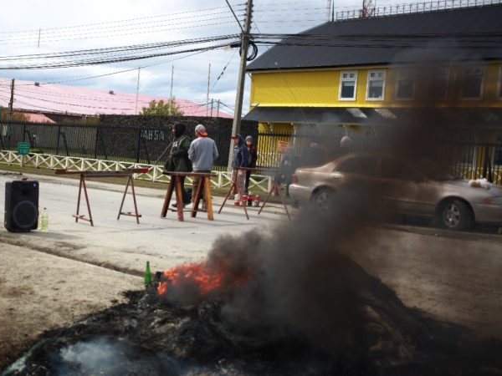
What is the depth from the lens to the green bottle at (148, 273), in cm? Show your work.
Edge pixels: (147, 260), (147, 286)
Physical size across the line of sight ≈ 28.6 cm
Size in pixels = 286 − 260 = 26 px
Focal length ≈ 580 px
Distance from the camera = focal length × physical size / size in pixels = 580 × 28.6 / 26 = 638.0 cm
